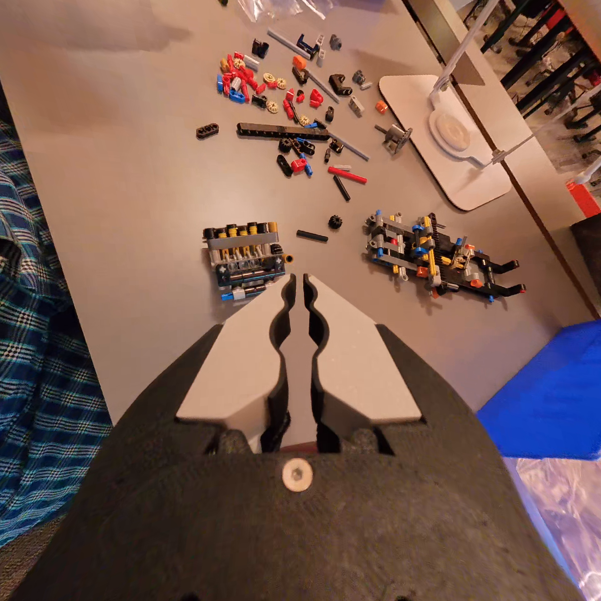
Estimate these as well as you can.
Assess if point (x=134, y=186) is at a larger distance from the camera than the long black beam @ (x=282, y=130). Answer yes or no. No.
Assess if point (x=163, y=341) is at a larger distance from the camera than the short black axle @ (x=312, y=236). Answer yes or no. No.
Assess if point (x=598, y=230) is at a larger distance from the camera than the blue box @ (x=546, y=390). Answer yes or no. Yes.
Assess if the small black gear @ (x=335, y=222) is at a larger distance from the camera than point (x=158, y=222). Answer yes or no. Yes.
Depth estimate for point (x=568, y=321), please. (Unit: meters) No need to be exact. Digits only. 0.35
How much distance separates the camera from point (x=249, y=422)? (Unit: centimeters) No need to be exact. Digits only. 7
